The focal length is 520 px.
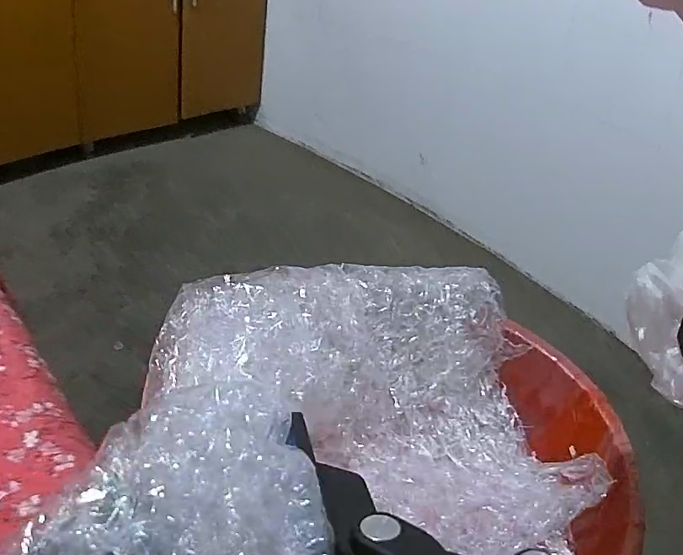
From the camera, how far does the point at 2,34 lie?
1.134m

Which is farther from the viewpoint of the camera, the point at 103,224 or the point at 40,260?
the point at 103,224

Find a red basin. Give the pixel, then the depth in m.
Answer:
(581, 411), 0.328 m

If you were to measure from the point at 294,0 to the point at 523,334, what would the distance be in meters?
1.664

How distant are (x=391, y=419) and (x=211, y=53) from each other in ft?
5.980

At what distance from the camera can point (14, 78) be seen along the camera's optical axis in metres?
1.235

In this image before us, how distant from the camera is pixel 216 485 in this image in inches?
3.08

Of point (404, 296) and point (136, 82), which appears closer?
point (404, 296)

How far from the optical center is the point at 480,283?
0.580ft

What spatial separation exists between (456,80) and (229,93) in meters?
0.902

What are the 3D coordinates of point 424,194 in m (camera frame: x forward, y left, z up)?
(1.590, -0.260, 0.254)

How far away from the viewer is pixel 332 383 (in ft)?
0.421

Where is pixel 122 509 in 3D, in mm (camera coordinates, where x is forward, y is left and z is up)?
(70, 33, -36)

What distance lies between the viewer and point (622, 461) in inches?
11.04

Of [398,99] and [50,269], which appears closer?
[50,269]

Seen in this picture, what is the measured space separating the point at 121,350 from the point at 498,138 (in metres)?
1.075

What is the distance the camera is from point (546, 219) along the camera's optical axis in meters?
1.312

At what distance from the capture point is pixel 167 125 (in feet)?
5.675
